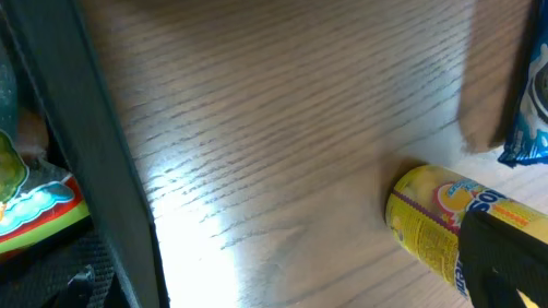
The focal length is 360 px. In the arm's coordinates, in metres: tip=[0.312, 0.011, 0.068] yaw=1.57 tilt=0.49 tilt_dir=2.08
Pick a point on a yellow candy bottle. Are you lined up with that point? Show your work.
Yellow candy bottle: pixel (432, 198)
Going straight down, the gripper lands at: (210, 151)
Error right in the picture ~ 0.117 m
Error up in the picture ~ -0.035 m
Picture right, in the arm's axes = (cos(yaw), sin(yaw)) = (cos(1.57), sin(1.57)) = (0.001, 1.000)
Picture up, in the arm's axes = (-sin(yaw), cos(yaw)) = (-1.000, 0.001)
Move = error right * picture right + error up * picture up = 0.117 * (0.001, 1.000) + (-0.035) * (-1.000, 0.001) = (0.035, 0.117) m
New position = tip + move = (0.312, 0.011) + (0.035, 0.117) = (0.347, 0.128) m
Distance to move = sqrt(0.035**2 + 0.117**2) = 0.122 m
Lined up (within 0.02 m)? 0.122 >= 0.02, so no
